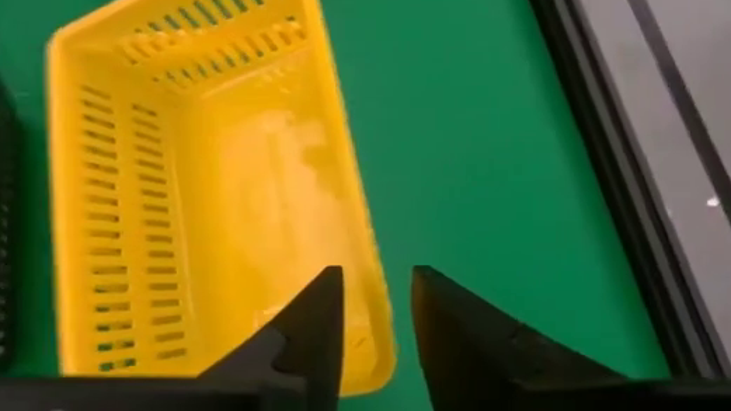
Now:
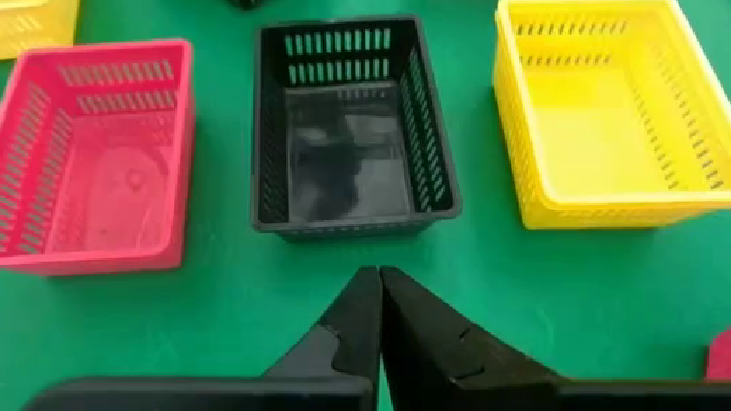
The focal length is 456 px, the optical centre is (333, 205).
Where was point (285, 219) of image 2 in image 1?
out of view
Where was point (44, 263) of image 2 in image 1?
out of view
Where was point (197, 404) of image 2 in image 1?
on the gripper
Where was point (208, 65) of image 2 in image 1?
out of view
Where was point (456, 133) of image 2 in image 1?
hidden
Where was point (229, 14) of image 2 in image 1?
out of view
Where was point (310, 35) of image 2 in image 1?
out of view
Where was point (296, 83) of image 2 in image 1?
out of view
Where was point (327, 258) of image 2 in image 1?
out of view
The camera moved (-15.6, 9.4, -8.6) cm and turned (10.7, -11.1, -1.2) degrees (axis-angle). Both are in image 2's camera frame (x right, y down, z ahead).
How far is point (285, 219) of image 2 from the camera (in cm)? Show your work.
Match in image 1: out of view, so can't triangulate
Depth by eye ≈ 28.6 cm
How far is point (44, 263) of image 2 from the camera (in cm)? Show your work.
Match in image 1: out of view, so can't triangulate
Depth by eye ≈ 23.2 cm
